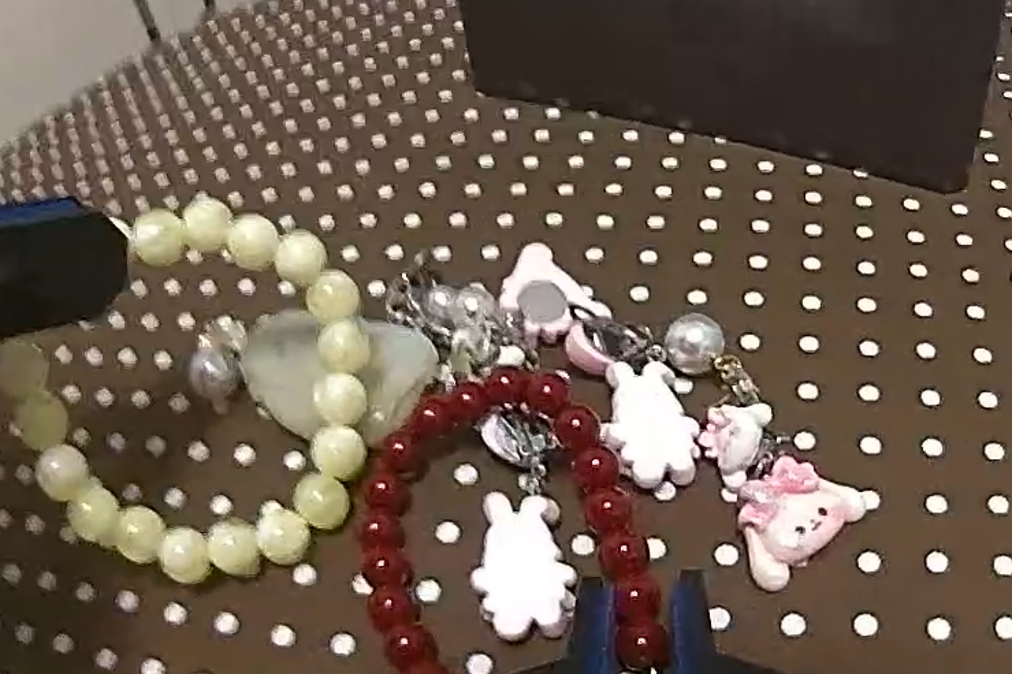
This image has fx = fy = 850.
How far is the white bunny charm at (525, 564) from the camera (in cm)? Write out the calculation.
True span ~ 2.4 cm
Endpoints: (520, 640), (531, 495)
Span in pixels = sqrt((531 - 520)**2 + (640 - 495)**2) = 145 px
Depth = focal length * true span / span in pixels = 850 * 2.4 / 145 = 14.1 cm
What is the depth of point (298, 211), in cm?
20.8
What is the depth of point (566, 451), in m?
0.15
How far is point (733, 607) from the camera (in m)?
0.13
